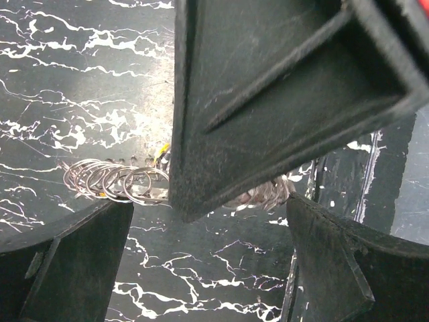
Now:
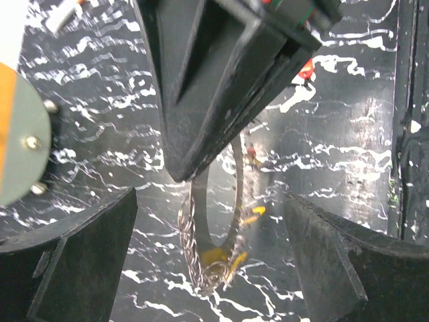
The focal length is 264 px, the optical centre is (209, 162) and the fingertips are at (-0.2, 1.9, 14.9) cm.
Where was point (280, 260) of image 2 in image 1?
[207, 252]
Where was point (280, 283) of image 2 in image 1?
[205, 273]
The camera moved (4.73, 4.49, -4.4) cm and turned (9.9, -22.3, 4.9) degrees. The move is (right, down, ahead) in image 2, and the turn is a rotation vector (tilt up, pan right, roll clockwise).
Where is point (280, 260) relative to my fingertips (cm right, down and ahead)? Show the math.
Same point in image 1: (207, 252)
Lens distortion: small
With the camera's turn undone = (207, 252) rotated by (-9.9, 22.3, -4.9) degrees = (331, 313)
Shift in y = 313 - 260 = 53 px
Pixels from centre = 313 - 162 = 151 px
Depth = (focal length * move down - pixels from centre * move ahead) / shift = (264 * 4.49 - 151 * (-4.4)) / 53 = (1185.36 - (-664.4)) / 53 = 1849.76 / 53 = 34.9 cm
Right of the camera = (x - centre x) * depth / focal length = (280 - 209) * 34.9 / 264 = 9.4 cm
Down from the camera = (y - centre y) * depth / focal length = (260 - 162) * 34.9 / 264 = 13.0 cm
From the fingertips = (right, down, depth) - fingertips = (9.4, 13.0, 34.9) - (-0.2, 1.9, 14.9) = (9.6, 11.1, 20.0) cm
Between the fingers? no
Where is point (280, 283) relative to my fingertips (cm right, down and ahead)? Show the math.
Same point in image 1: (205, 273)
Lens distortion: small
With the camera's turn undone = (205, 273) rotated by (-9.9, 22.3, -4.9) degrees = (332, 340)
Shift in y = 340 - 283 = 57 px
Pixels from centre = 340 - 162 = 178 px
Depth = (focal length * move down - pixels from centre * move ahead) / shift = (264 * 4.49 - 178 * (-4.4)) / 57 = (1185.36 - (-783.2)) / 57 = 1968.56 / 57 = 34.5 cm
Right of the camera ≈ 9.4 cm
Down from the camera ≈ 16.0 cm
From the fingertips = (right, down, depth) - fingertips = (9.4, 16.0, 34.5) - (-0.2, 1.9, 14.9) = (9.6, 14.1, 19.6) cm
Between the fingers? no
